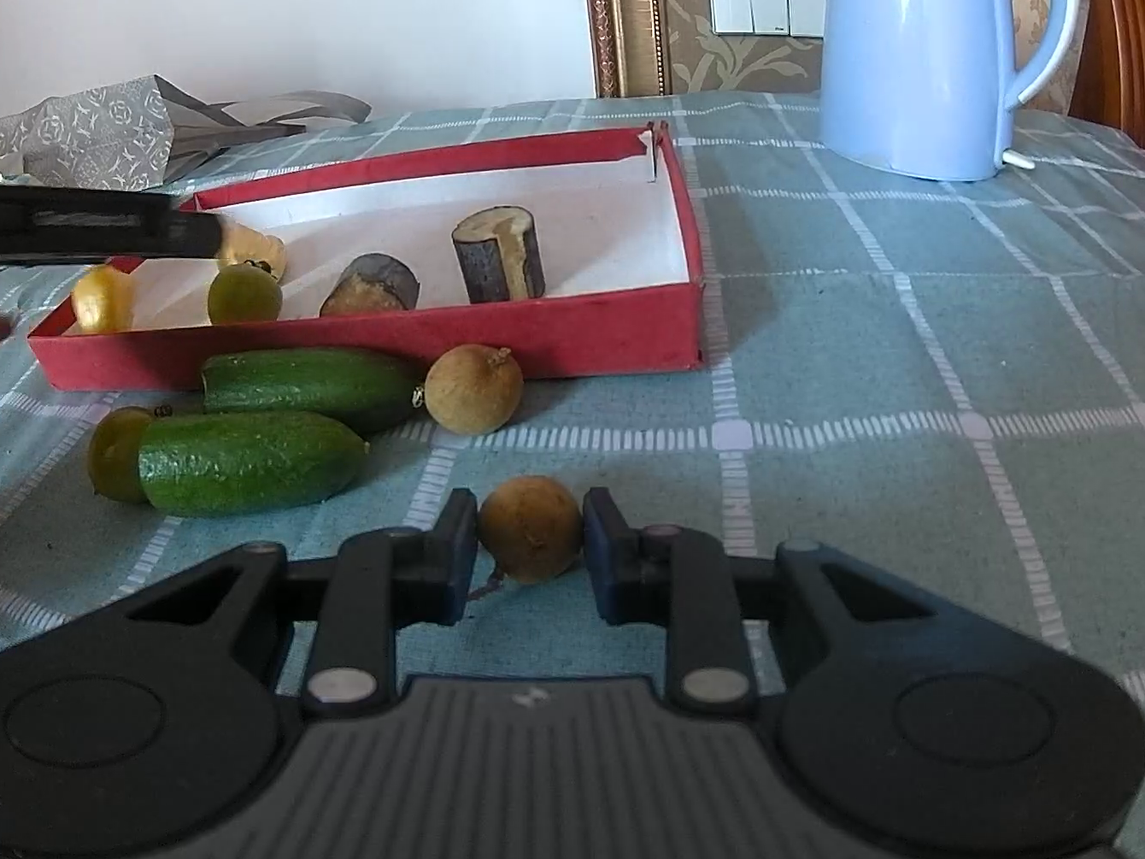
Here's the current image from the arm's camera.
The estimated width of the brown fruit at (531, 518) is 22 millimetres.
A straight line from the light blue kettle at (925, 86) to the small yellow fruit at (104, 295) would be 496 millimetres long.
